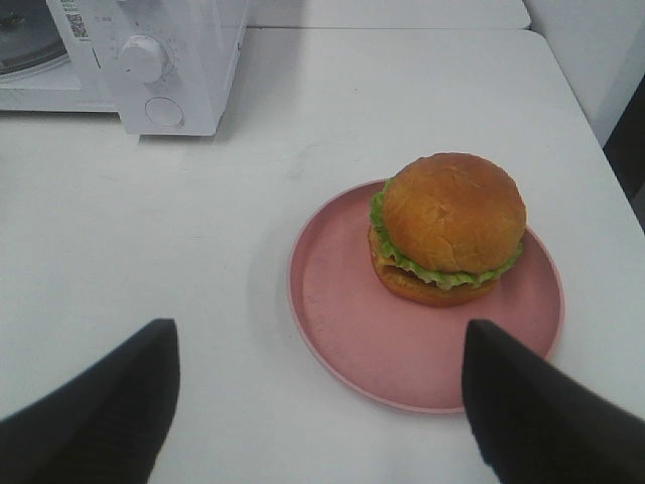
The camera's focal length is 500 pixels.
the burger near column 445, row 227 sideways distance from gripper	Right 87 millimetres
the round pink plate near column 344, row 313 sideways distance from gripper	Right 22 millimetres
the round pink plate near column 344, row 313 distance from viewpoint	393 millimetres
